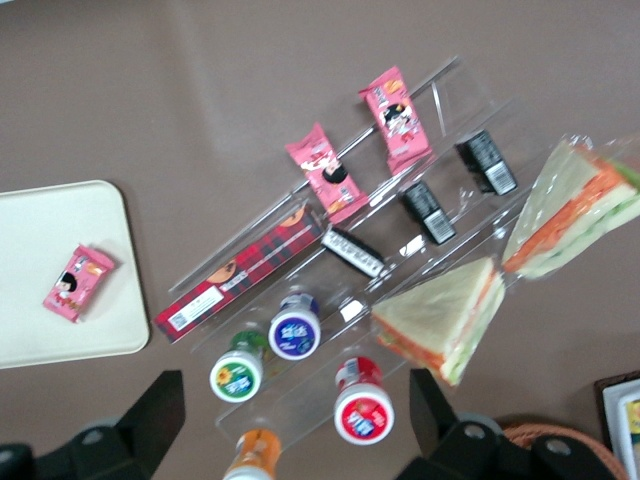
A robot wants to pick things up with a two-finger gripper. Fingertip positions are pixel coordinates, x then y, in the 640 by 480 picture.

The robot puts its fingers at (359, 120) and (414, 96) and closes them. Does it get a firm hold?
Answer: Yes

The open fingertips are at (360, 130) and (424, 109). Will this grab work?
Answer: Yes

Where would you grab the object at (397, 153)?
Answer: [[370, 134], [418, 111]]

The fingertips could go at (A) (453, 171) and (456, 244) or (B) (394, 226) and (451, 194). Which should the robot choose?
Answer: B

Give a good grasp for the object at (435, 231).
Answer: [[404, 224], [442, 199]]

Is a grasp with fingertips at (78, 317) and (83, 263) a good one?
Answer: No

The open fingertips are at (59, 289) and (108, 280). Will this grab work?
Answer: No

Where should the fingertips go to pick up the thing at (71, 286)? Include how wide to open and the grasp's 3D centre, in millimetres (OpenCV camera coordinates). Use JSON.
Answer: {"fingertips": [[59, 268], [113, 293]], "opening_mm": 88, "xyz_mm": [-356, 61, 572]}

